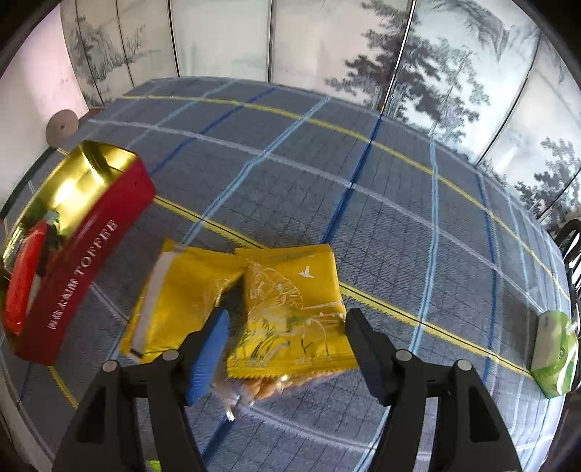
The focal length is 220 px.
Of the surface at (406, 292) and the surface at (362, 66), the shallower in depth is the surface at (406, 292).
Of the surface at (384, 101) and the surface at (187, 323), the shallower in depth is the surface at (187, 323).
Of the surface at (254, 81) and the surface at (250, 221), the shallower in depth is the surface at (250, 221).
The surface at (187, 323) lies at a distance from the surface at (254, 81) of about 46.5 centimetres.
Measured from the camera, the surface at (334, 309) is 12.7 centimetres away.
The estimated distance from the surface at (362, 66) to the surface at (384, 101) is 15.3 centimetres.
